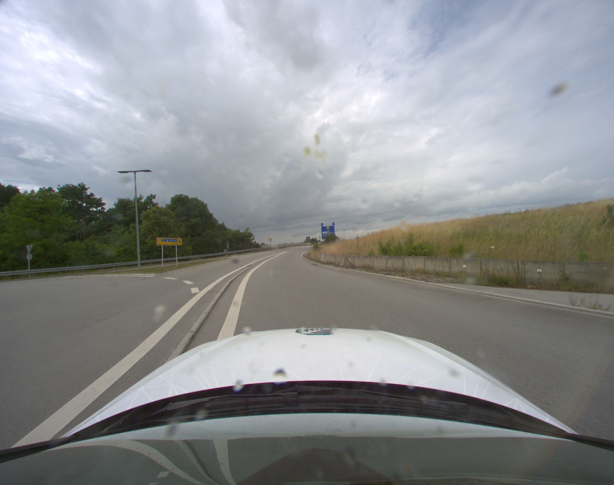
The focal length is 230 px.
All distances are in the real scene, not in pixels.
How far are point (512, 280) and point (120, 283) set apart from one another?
16595 mm

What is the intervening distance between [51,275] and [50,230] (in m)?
5.22

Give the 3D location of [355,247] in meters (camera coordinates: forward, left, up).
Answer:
(18.66, -3.57, -0.49)

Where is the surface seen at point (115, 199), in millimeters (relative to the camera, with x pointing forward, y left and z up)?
(41701, 35484, 7355)

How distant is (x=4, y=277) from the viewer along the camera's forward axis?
19.9 m

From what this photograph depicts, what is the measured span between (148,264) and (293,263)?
21.8 metres

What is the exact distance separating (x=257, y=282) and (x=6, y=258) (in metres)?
29.5

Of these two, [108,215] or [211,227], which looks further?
[211,227]

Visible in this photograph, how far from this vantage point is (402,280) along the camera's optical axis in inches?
349

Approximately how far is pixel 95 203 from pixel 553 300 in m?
56.3

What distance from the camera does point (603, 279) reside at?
644 cm

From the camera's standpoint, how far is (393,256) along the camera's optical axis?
11350mm

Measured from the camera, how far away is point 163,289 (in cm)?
895

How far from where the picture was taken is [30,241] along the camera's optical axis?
2301cm

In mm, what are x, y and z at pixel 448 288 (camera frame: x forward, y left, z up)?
(7021, -4180, -1421)

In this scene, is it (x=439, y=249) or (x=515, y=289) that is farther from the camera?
(x=439, y=249)

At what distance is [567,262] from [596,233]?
4.71 meters

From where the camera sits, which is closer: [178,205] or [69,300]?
[69,300]

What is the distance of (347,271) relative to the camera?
1296cm

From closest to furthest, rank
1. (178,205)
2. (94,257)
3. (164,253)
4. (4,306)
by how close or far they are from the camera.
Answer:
(4,306), (94,257), (164,253), (178,205)

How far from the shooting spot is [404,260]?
35.6ft

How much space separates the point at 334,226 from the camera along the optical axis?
61382 mm

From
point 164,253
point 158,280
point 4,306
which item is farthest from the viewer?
point 164,253
